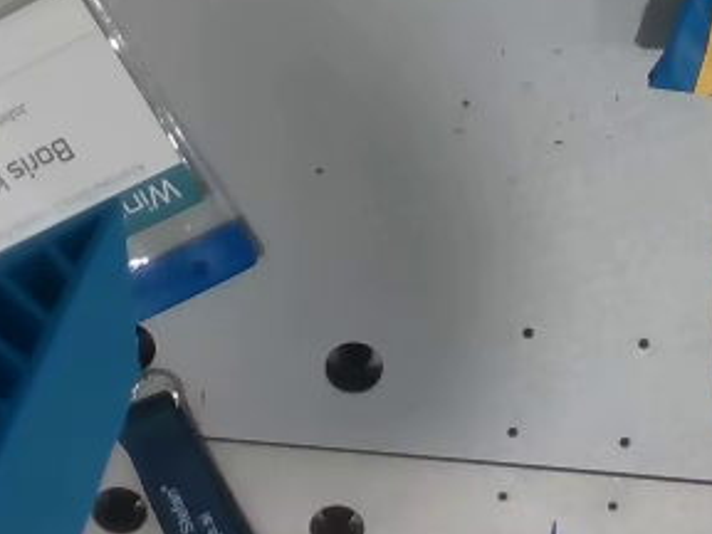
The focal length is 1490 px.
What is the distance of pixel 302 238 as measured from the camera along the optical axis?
44.8 centimetres

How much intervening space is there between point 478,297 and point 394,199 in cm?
4.2

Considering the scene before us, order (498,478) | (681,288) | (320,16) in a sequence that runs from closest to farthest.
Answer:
(320,16) < (681,288) < (498,478)

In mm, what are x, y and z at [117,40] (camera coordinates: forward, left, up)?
(422, 67, 64)

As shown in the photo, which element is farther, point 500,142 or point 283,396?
point 283,396

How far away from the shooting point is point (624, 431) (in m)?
0.47

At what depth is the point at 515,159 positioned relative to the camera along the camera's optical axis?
1.422 feet

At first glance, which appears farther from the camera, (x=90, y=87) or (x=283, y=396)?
(x=283, y=396)

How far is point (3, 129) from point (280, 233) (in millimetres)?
85

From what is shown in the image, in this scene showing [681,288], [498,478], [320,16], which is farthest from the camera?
[498,478]

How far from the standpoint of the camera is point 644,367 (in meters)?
0.46

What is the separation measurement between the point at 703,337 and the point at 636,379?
0.03m

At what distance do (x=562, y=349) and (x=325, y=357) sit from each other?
0.07m

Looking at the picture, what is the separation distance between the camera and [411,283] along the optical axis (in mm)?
453

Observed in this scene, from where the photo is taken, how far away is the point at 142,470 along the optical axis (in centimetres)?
47.8

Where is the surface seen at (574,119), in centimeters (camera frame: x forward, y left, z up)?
(42.7, -6.3, 4.3)

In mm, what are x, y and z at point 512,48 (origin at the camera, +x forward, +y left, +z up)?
(418, -44, 62)

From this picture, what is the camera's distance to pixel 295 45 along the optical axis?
0.42 meters

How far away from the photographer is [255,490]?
489 millimetres

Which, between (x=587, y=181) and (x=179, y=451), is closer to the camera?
(x=587, y=181)

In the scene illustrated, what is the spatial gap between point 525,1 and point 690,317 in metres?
0.11

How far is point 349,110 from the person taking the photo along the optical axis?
0.43 m

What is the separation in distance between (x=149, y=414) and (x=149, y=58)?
0.379ft
